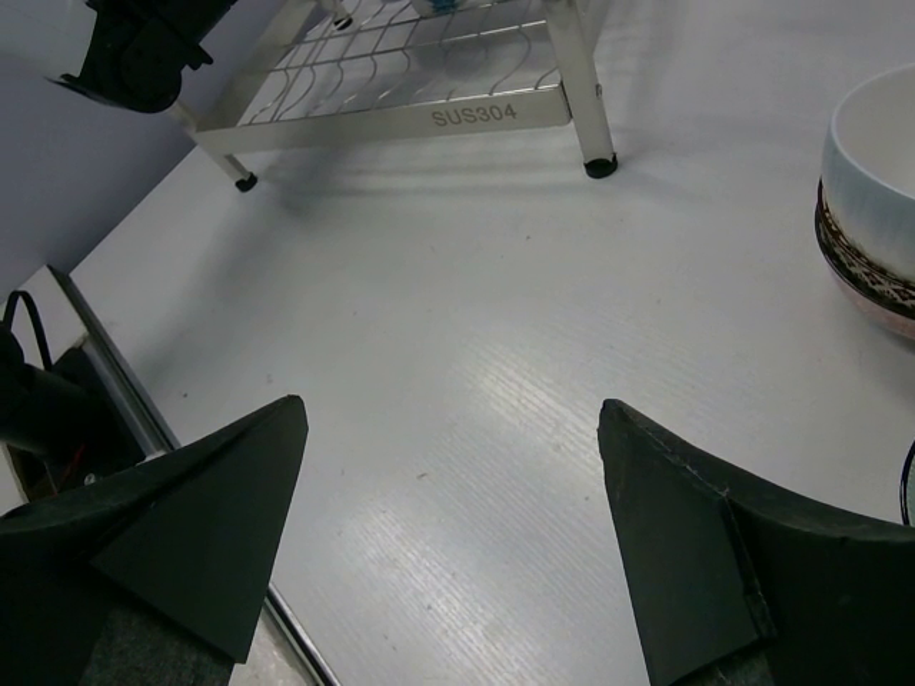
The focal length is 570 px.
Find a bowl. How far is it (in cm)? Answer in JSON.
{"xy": [865, 203], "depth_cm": 20.5}
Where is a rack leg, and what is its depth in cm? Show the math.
Position in the image: (582, 93)
Endpoints: (565, 91), (598, 82)
Size in the image = sqrt((598 - 565)**2 + (91 - 82)**2) = 34 px
Actual size ~ 2.1 cm
Distance from the camera = focal length * actual size / size in the image = 570 * 2.1 / 34 = 35.2 cm
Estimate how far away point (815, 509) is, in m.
0.077
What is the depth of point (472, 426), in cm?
34.0
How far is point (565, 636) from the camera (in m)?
0.265
